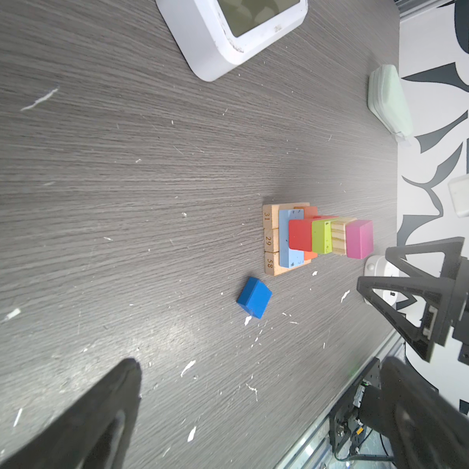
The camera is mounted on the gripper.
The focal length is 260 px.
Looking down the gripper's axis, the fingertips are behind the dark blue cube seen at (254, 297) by 14.7 centimetres.
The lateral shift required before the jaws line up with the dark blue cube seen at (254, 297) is 0.1 centimetres to the right.
